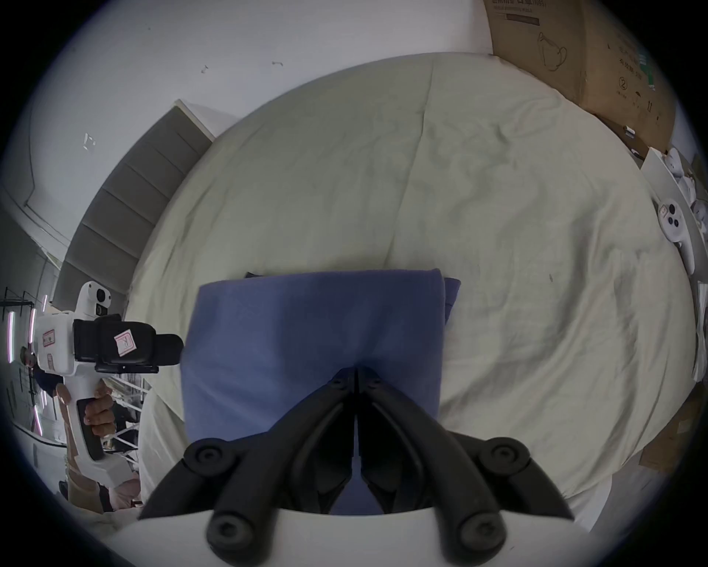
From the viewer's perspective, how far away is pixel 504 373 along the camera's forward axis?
4.04 inches

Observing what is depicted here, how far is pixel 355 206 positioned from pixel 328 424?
182mm

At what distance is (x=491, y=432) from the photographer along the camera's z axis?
0.092 meters

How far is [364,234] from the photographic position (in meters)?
0.178

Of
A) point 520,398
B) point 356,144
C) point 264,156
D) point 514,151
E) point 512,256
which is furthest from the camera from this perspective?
point 264,156

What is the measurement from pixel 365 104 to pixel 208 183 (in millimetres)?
432

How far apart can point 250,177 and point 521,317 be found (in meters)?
0.419

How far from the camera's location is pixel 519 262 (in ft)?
0.405

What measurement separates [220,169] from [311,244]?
0.471 metres

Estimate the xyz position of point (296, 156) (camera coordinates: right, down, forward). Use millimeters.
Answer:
(-91, -202, 285)

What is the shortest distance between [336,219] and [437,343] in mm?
144

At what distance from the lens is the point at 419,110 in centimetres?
23.7

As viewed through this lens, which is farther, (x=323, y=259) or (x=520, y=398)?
(x=323, y=259)

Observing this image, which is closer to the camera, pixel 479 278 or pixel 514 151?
pixel 479 278

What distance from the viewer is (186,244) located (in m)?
0.325

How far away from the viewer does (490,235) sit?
138 millimetres

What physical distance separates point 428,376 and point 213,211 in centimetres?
42.1

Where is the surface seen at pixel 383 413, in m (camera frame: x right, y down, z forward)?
(0.011, 0.047, 0.067)

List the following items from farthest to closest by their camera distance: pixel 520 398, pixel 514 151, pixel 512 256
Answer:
pixel 514 151 > pixel 512 256 > pixel 520 398

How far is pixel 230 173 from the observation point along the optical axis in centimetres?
37.8

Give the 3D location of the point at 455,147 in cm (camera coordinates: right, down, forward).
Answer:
(11.4, -15.2, 18.4)

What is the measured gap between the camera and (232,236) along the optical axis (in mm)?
259

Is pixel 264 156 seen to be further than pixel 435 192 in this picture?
Yes
